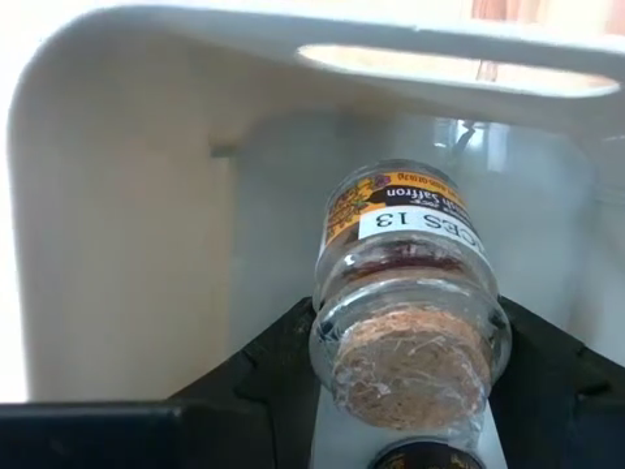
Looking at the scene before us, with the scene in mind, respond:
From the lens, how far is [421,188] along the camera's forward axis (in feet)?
0.31

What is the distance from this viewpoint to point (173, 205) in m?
0.12

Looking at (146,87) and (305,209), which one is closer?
(146,87)

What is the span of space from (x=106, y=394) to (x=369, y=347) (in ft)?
0.21

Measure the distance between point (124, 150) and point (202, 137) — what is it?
3.2 centimetres

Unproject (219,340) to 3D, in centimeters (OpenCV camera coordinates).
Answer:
(-3.3, 3.8, 15.5)

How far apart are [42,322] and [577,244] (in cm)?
14.6

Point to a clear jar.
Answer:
(402,282)

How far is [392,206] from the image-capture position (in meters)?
0.09

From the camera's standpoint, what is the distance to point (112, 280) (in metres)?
0.10

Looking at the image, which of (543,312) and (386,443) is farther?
(386,443)

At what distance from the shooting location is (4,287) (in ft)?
0.56

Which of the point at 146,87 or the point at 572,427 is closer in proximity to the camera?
the point at 572,427

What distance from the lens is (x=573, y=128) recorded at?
0.400 ft

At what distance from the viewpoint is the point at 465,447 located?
0.15 metres

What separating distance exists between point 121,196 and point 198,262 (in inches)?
1.68

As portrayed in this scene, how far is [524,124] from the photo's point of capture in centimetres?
12.5

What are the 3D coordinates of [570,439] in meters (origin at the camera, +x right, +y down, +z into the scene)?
(0.038, 0.030, 0.058)
